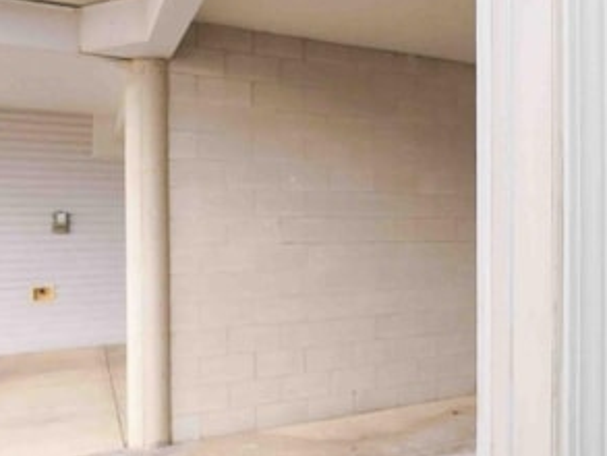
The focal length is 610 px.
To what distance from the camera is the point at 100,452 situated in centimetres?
387

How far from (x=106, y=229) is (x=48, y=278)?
816 millimetres

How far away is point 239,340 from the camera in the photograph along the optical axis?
4205 mm

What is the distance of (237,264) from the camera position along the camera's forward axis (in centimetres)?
423

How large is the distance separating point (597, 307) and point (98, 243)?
7155 mm

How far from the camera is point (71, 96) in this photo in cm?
608

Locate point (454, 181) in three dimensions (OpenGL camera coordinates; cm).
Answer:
(124, 37, -494)

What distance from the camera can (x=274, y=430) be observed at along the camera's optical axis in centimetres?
420

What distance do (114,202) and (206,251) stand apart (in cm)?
360

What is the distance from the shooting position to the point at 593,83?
653mm

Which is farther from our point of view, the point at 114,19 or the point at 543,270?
the point at 114,19

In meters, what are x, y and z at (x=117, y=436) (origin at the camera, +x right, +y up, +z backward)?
(-1.22, -1.40, -4.16)

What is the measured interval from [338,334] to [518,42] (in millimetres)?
3911

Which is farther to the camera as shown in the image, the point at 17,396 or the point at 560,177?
the point at 17,396

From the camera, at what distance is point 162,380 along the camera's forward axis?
398 centimetres

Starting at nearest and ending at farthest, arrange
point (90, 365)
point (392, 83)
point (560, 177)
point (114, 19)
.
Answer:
1. point (560, 177)
2. point (114, 19)
3. point (392, 83)
4. point (90, 365)

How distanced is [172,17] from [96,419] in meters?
2.86

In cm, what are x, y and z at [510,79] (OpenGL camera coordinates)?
(25, 17, -72)

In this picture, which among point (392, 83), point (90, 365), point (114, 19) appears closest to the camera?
point (114, 19)

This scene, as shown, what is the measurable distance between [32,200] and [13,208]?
0.20 m

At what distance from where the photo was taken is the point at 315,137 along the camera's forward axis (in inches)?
176

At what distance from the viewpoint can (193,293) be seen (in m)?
4.11
